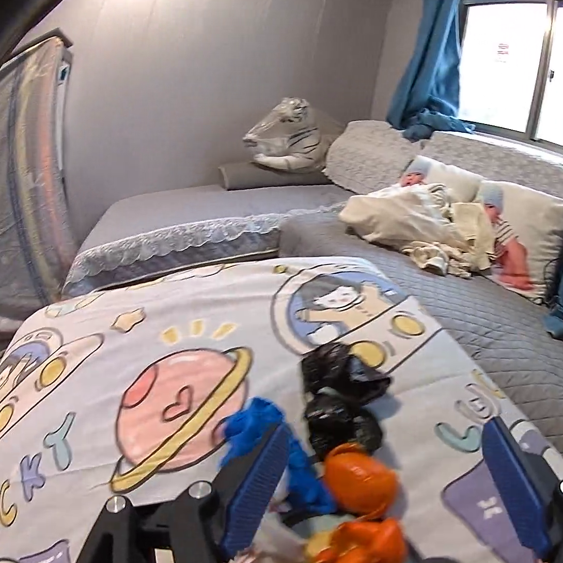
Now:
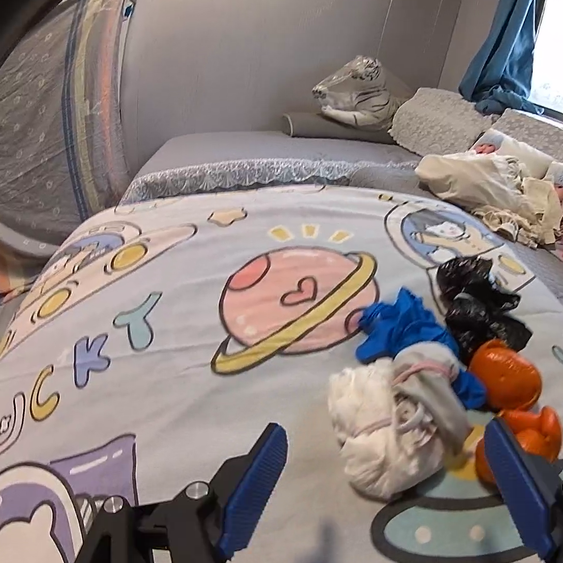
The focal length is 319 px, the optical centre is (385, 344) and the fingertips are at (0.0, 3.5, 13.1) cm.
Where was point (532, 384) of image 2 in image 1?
[381, 492]
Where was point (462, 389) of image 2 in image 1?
[310, 499]
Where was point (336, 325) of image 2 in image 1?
[205, 438]
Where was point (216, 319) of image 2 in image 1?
[113, 439]
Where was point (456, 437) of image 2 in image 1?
[284, 555]
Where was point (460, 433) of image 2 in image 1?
[287, 552]
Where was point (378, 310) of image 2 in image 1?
[234, 423]
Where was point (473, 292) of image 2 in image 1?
[335, 385]
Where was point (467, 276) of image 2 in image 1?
[330, 367]
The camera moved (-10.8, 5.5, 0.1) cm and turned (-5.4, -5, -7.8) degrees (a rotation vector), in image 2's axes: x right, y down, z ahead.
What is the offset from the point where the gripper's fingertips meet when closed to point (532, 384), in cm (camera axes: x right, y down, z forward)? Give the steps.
In image 1: (381, 492)
Lens distortion: too large to triangulate
Estimated depth: about 21.9 cm
Right of the camera: about 11.0 cm
Down from the camera: about 3.0 cm
From the fingertips = (right, down, depth) - fingertips = (11.0, 3.0, 21.9) - (0.0, 3.5, 13.1) = (11.0, -0.5, 8.8) cm
Between the fingers? no
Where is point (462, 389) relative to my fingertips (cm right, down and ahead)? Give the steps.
In image 1: (310, 499)
Lens distortion: too large to triangulate
Estimated depth: about 22.7 cm
Right of the camera: about 5.7 cm
Down from the camera: about 3.3 cm
From the fingertips = (right, down, depth) - fingertips = (5.7, 3.3, 22.7) - (0.0, 3.5, 13.1) = (5.7, -0.2, 9.6) cm
Between the fingers? no
